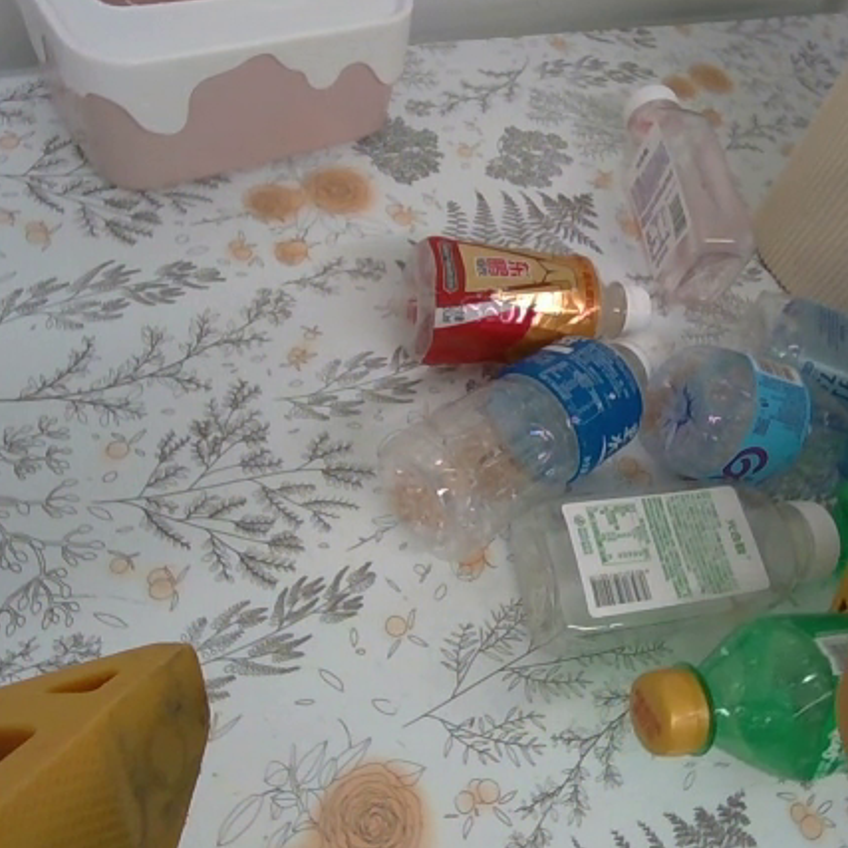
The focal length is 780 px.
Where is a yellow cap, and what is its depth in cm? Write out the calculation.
Position in the image: (672, 709)
Opposite edges: (671, 668), (671, 755)
Apparent span = 755 − 668 = 87 px
Actual span ≈ 3.1 cm
Depth = focal length × actual span / apparent span = 780 × 3.1 / 87 = 27.8 cm
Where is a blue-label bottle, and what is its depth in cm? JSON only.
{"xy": [547, 420], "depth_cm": 35.6}
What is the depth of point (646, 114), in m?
0.523
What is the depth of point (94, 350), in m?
0.375
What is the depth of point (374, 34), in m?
0.433
